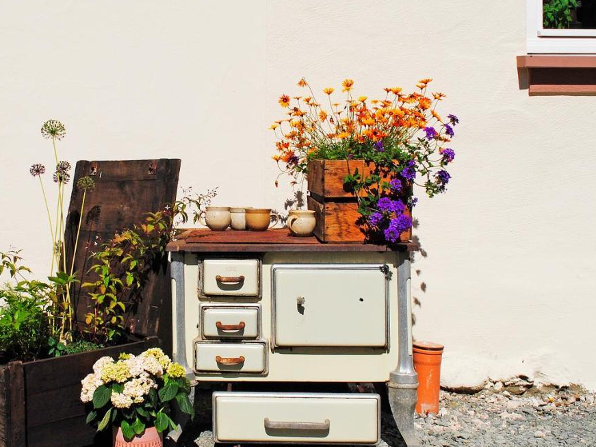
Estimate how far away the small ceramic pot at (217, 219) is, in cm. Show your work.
Endpoints: (204, 218), (231, 218)
Actual size ≈ 12.9 cm
Apparent size = 231 − 204 = 27 px
Focal length ≈ 760 px
Distance from the camera = focal length × actual size / apparent size = 760 × 12.9 / 27 = 363.1 cm
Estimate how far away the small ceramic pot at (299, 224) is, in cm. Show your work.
Endpoints: (286, 223), (316, 223)
Actual size ≈ 13.4 cm
Apparent size = 316 − 286 = 30 px
Distance from the camera = focal length × actual size / apparent size = 760 × 13.4 / 30 = 339.5 cm
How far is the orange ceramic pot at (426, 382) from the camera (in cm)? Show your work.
Endpoints: (428, 343), (423, 414)
Actual size ≈ 36.4 cm
Apparent size = √((428 − 423)² + (414 − 343)²) = 71 px
Distance from the camera = focal length × actual size / apparent size = 760 × 36.4 / 71 = 389.6 cm
